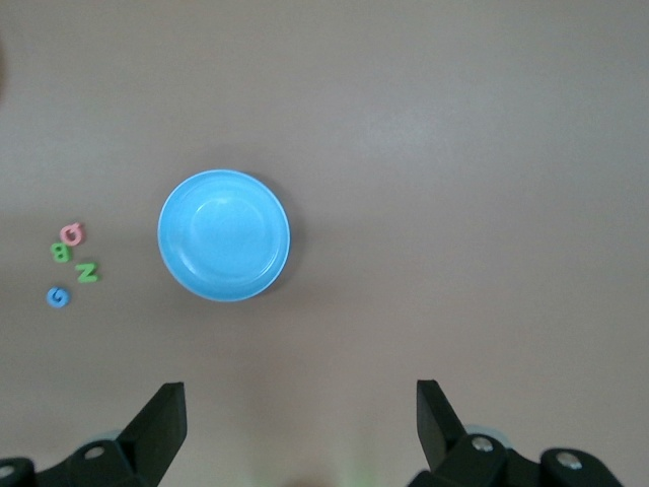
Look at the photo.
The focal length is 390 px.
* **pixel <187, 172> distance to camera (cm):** 59.5
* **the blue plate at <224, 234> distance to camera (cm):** 60.4
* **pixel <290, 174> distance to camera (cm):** 58.9
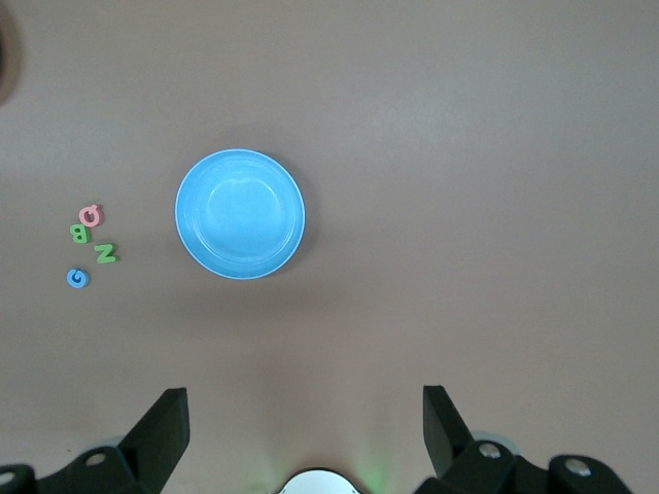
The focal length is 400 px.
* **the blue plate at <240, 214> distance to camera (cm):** 62.2
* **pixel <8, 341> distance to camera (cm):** 69.0
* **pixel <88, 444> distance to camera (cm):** 72.4
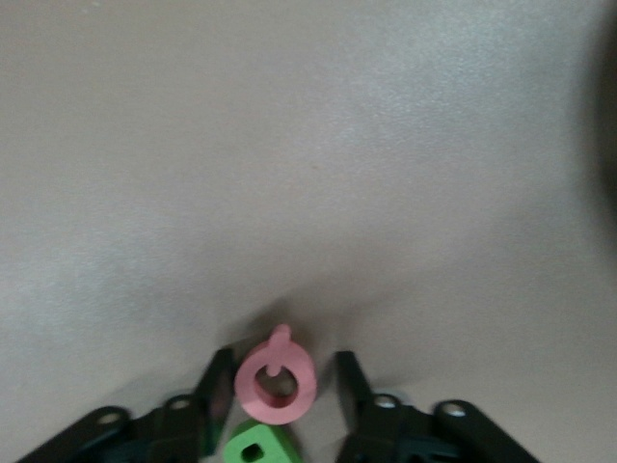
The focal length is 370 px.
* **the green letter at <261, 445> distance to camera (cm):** 15.4
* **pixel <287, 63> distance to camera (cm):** 14.3
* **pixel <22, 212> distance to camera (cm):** 15.4
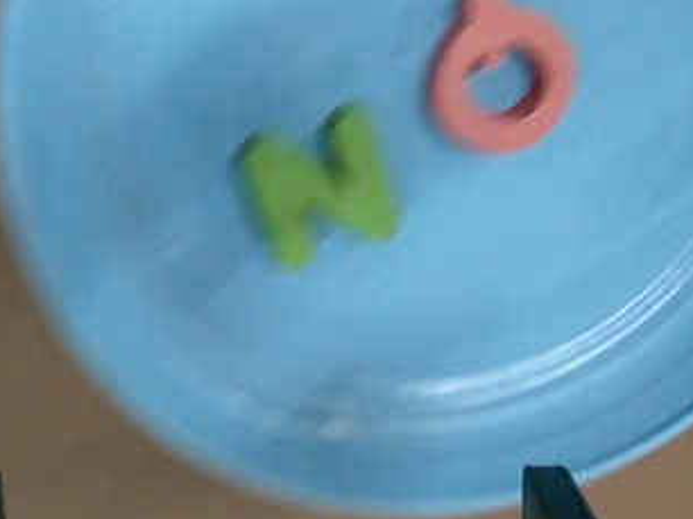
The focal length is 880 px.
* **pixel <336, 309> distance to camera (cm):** 21.4
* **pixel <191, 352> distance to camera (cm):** 20.2
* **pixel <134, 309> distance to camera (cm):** 19.2
